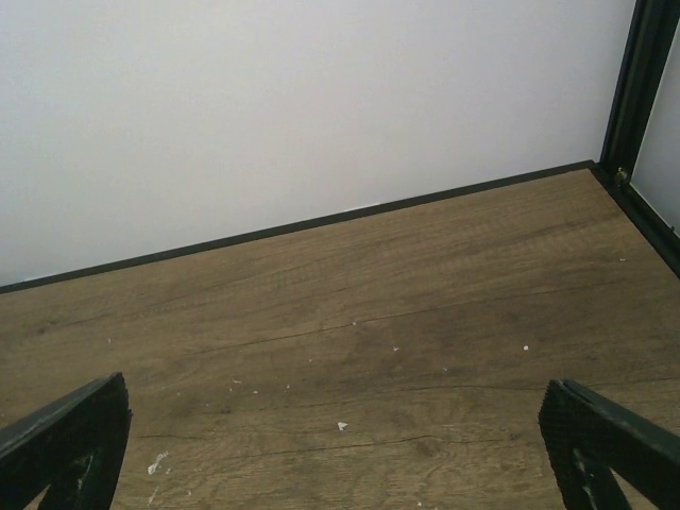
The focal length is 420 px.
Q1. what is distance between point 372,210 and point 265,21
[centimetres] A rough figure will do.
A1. 26 centimetres

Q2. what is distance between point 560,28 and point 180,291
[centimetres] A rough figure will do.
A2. 53 centimetres

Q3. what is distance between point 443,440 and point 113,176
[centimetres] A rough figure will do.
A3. 50 centimetres

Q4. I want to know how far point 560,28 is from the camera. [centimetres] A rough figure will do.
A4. 43 centimetres

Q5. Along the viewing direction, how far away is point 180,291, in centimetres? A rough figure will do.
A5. 54 centimetres

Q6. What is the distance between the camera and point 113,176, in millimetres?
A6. 538 millimetres

